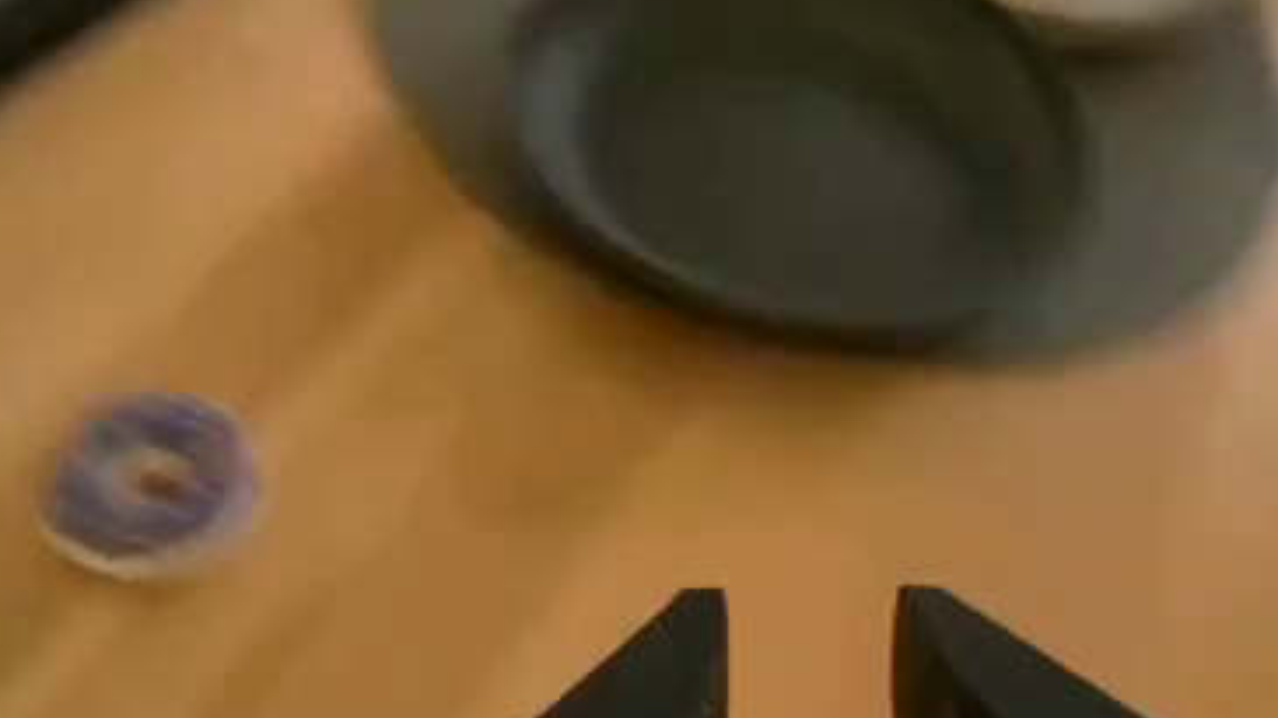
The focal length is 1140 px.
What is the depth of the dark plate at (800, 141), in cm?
37.9
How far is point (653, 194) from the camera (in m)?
0.371
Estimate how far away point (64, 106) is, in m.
0.362
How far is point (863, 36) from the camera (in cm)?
42.5
